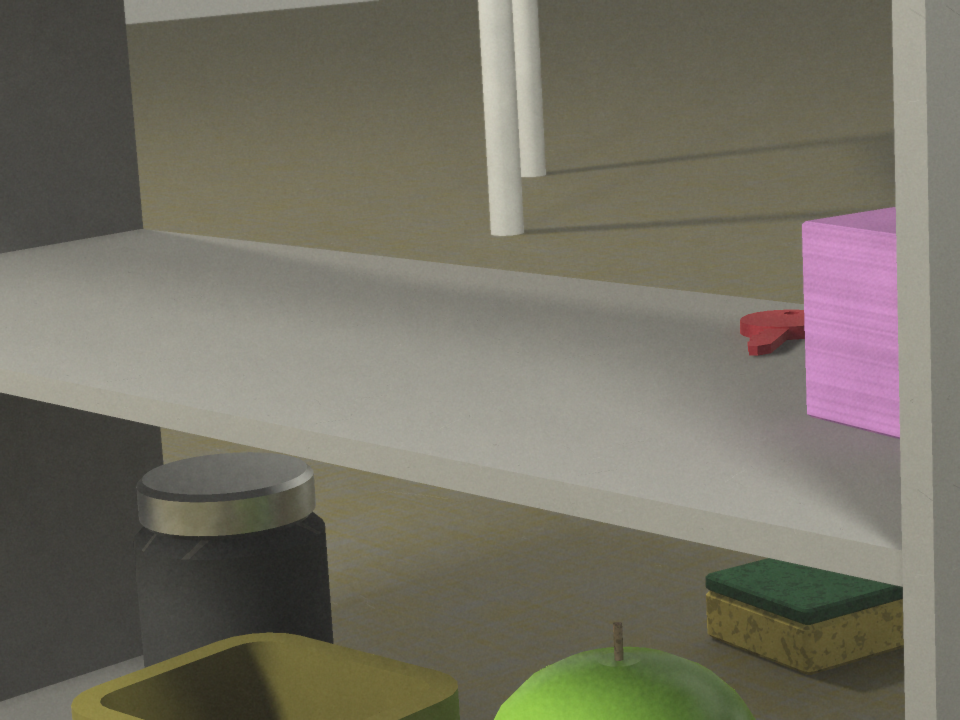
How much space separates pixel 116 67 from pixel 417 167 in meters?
1.581

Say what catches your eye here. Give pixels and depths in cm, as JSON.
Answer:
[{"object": "key", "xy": [771, 329], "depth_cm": 59.1}]

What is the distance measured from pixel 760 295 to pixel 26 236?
33.13 inches

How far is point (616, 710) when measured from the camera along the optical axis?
1.964 feet

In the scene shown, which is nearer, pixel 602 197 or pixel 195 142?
pixel 602 197

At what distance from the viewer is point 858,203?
1988 mm

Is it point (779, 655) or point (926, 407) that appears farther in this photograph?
point (779, 655)

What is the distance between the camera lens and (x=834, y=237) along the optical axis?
1.608 feet

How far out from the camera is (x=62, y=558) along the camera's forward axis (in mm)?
850

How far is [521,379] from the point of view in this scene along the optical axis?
1.845ft

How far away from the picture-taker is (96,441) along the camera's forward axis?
0.855 m

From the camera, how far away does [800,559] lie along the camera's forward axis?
16.65 inches

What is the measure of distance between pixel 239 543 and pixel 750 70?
2718mm

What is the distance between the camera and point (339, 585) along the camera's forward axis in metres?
0.978

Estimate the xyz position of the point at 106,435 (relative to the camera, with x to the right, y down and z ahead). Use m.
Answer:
(-0.140, 0.028, 0.858)

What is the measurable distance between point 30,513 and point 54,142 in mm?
135

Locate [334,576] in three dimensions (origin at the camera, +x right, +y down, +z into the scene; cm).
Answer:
(-6.3, 9.3, 99.1)

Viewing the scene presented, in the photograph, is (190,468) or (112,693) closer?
(112,693)
